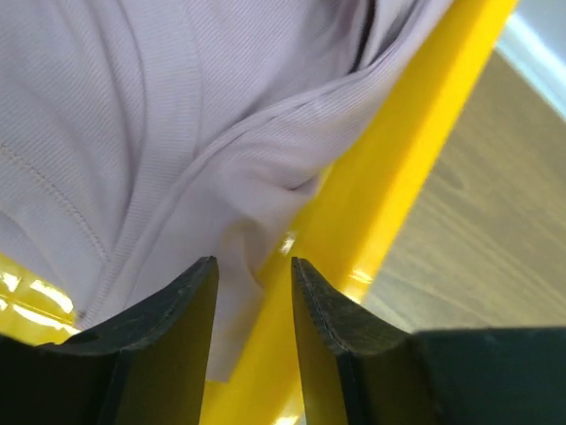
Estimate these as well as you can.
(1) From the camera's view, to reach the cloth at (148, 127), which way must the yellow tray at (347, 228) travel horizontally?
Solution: Left
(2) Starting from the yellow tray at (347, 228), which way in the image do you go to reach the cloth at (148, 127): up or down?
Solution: Up
